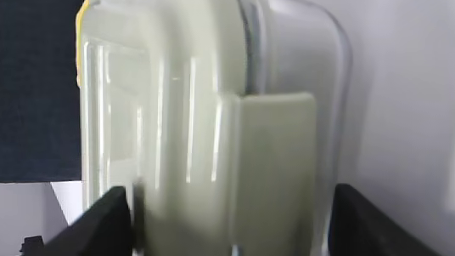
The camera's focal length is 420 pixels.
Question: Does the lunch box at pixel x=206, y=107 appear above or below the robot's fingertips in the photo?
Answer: above

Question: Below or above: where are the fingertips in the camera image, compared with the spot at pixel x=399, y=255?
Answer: above

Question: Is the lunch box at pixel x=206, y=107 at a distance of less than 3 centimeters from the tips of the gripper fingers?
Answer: nope

